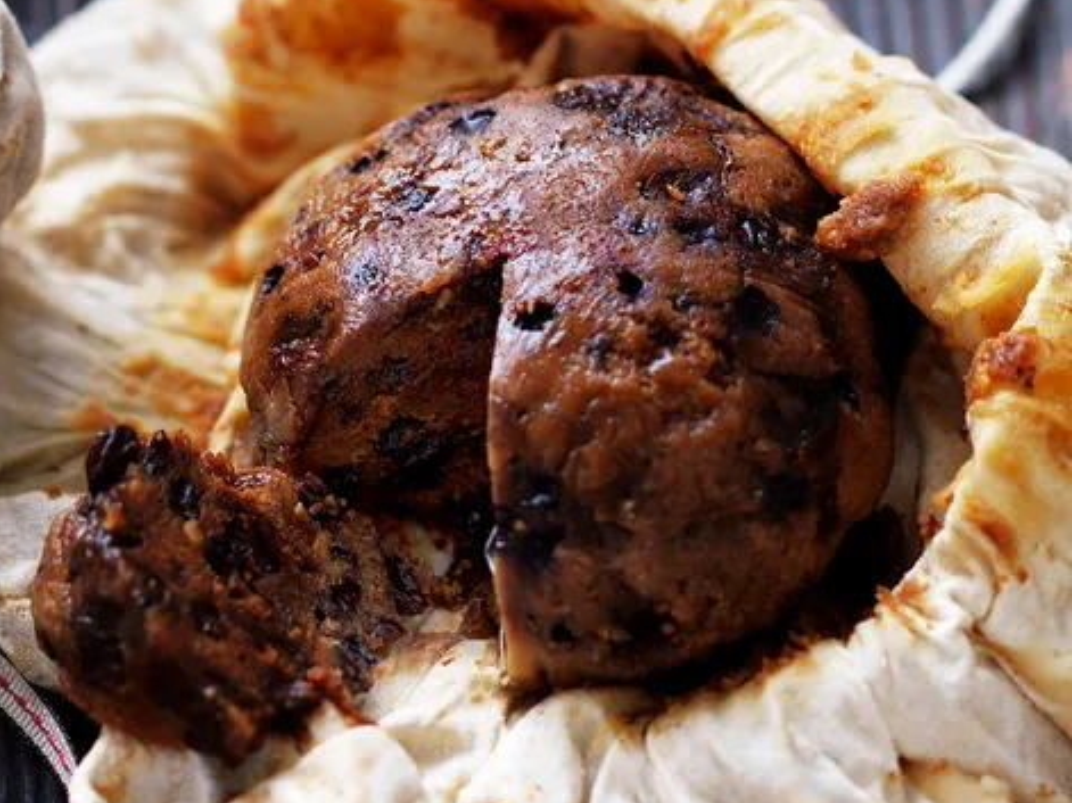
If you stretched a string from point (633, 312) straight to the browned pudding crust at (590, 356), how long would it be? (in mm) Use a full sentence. Taking depth into account, point (633, 312) and the browned pudding crust at (590, 356) are 11 millimeters apart.
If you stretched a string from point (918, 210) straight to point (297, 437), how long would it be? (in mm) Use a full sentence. Taking depth into account, point (918, 210) and point (297, 437) are 118 millimeters apart.
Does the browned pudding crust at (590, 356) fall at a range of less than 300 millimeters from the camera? No.
